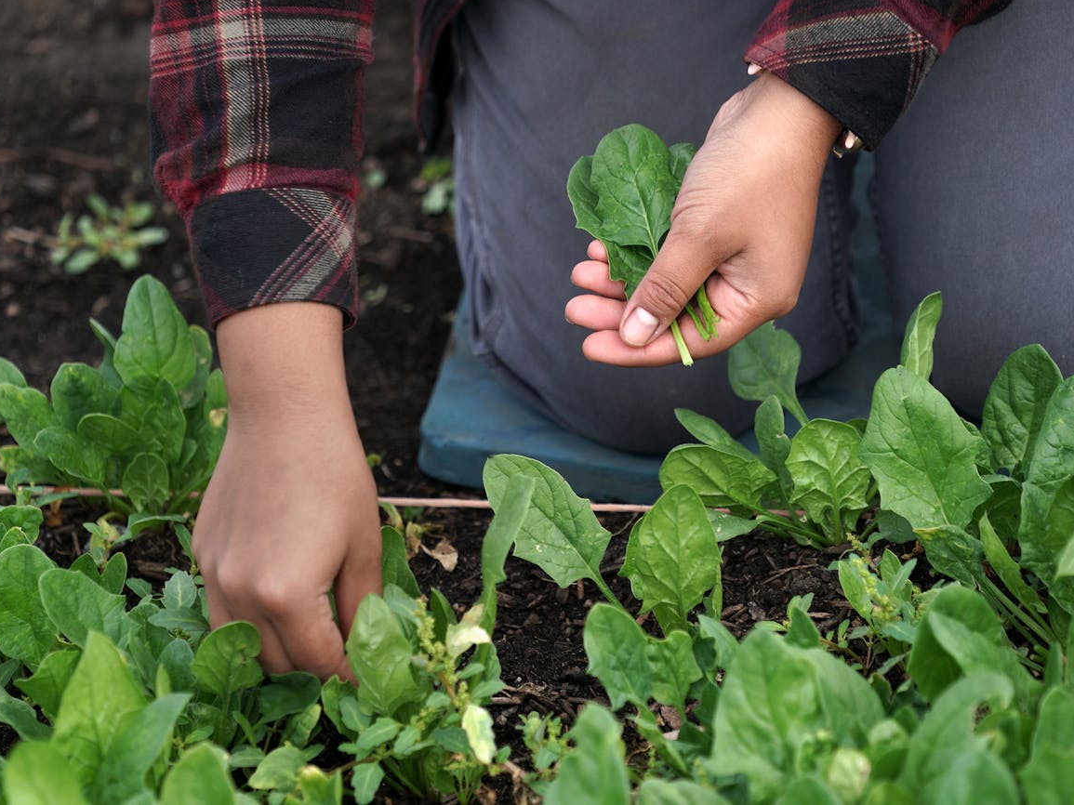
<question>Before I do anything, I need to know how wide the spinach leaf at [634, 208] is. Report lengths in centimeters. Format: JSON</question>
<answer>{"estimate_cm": 5.2}</answer>
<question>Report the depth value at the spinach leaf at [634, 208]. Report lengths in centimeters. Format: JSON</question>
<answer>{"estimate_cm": 100.6}</answer>
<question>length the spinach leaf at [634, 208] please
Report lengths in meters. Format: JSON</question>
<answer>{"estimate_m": 0.125}</answer>
